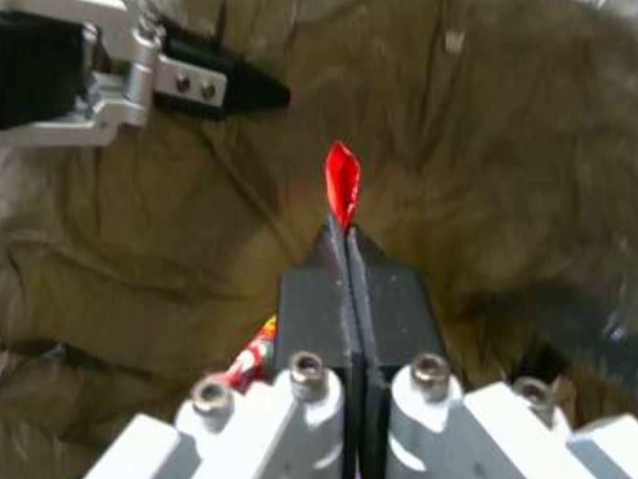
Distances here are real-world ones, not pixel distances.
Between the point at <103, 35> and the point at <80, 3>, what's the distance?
1.2 centimeters
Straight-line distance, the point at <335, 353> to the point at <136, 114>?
13.6 centimeters
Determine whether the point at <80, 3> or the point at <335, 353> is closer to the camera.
The point at <335, 353>
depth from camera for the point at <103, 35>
17.9 centimeters
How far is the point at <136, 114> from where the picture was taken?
19.4 centimeters
